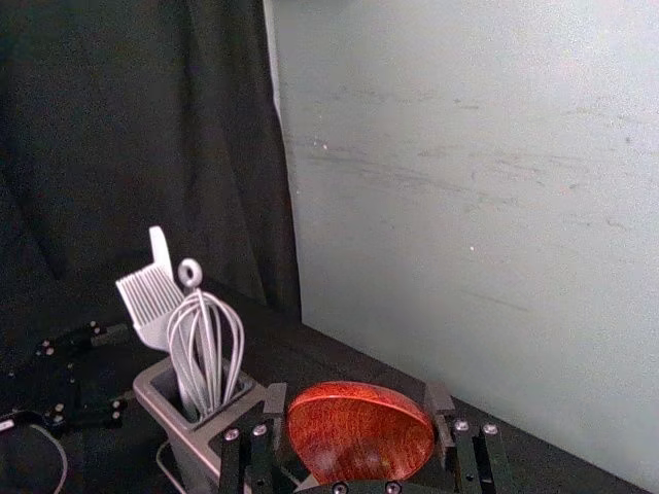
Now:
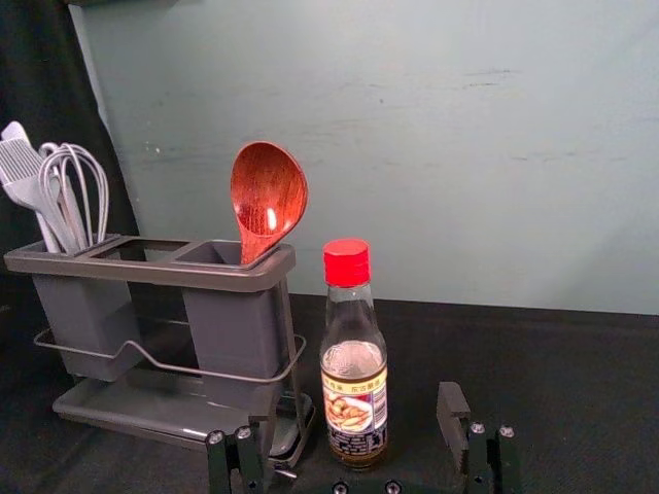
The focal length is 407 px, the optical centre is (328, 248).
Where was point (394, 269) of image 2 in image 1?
[580, 347]
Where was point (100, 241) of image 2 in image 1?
[227, 399]
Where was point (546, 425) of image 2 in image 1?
out of view
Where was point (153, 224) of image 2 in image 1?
[309, 223]
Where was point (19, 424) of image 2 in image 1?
out of view
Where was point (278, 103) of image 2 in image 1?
[474, 119]
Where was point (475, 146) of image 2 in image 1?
out of view
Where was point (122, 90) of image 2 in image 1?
[299, 77]
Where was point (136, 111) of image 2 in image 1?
[309, 102]
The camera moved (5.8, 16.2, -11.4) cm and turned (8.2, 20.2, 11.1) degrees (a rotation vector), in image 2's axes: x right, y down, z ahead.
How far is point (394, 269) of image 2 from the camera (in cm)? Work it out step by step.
In image 1: (580, 347)
Lens distortion: small
Corrected for the turn = (580, 347) rotated by (-8.2, -20.2, -11.1) degrees = (434, 360)
Parallax in y = 360 - 269 = 91 px
Pixels from centre = 360 - 248 = 112 px
Depth = (focal length * move down - pixels from centre * move ahead) / parallax = (407 * 16.2 - 112 * (-11.4)) / 91 = (6593.4 - (-1276.8)) / 91 = 7870.2 / 91 = 86.5 cm
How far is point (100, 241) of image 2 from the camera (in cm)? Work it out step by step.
In image 1: (227, 399)
Lens distortion: small
Corrected for the turn = (227, 399) rotated by (-8.2, -20.2, -11.1) degrees = (85, 539)
Parallax in y = 539 - 241 = 298 px
Pixels from centre = 539 - 248 = 291 px
Depth = (focal length * move down - pixels from centre * move ahead) / parallax = (407 * 16.2 - 291 * (-11.4)) / 298 = (6593.4 - (-3317.4)) / 298 = 9910.8 / 298 = 33.3 cm
